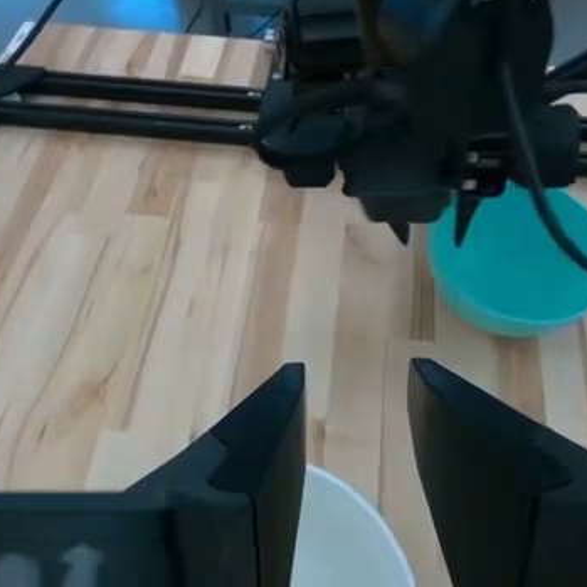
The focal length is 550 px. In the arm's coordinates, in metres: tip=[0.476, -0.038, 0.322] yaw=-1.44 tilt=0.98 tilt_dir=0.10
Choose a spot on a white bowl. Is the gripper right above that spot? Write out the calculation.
White bowl: pixel (350, 554)
Where the gripper would land: (312, 564)
Gap right in the image ~ 0.019 m
Gap up in the image ~ 0.002 m
Image right, in the arm's axes = (cos(yaw), sin(yaw)) = (cos(-1.44), sin(-1.44)) = (0.130, -0.991)
Image up, in the arm's axes = (-sin(yaw), cos(yaw)) = (0.991, 0.130)
Move = gap right * image right + gap up * image up = 0.019 * (0.130, -0.991) + 0.002 * (0.991, 0.130) = (0.004, -0.019) m
New position = tip + move = (0.476, -0.038) + (0.004, -0.019) = (0.480, -0.057) m
Distance to move = sqrt(0.004**2 + (-0.019)**2) = 0.019 m
Lined up (within 0.02 m)? 0.019 < 0.02, so yes
